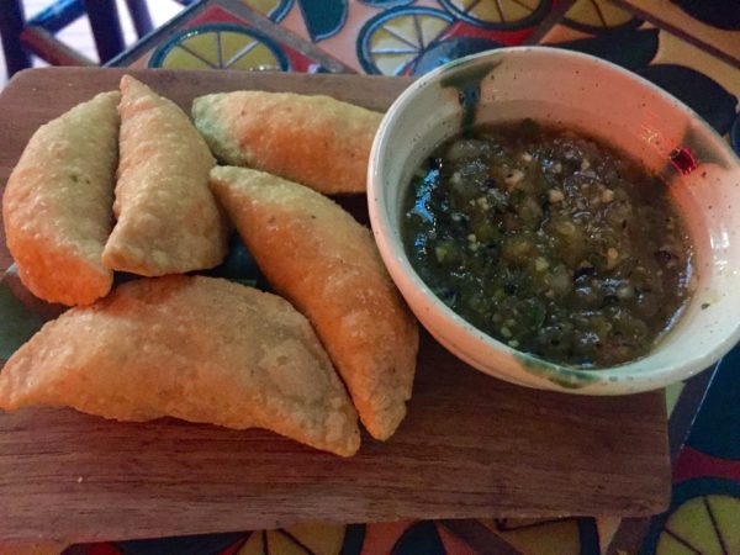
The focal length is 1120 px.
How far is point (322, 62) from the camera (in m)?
0.480
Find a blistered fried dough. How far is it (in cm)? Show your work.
Position in the image: (329, 286)
Opposite edges: (238, 168), (403, 415)
Size in pixels = sqrt((403 - 238)^2 + (415 - 168)^2) = 297 px
Physical size ≈ 9.6 cm
Distance = focal length * physical size / size in pixels = 1120 * 9.6 / 297 = 36.2 cm
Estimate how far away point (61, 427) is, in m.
0.359
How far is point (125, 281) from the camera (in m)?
0.364
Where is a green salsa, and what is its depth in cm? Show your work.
Position in the image: (550, 243)
Opposite edges: (412, 179), (681, 305)
Size in pixels = sqrt((681 - 412)^2 + (305 - 179)^2) = 297 px
Physical size ≈ 9.7 cm
Distance = focal length * physical size / size in pixels = 1120 * 9.7 / 297 = 36.6 cm
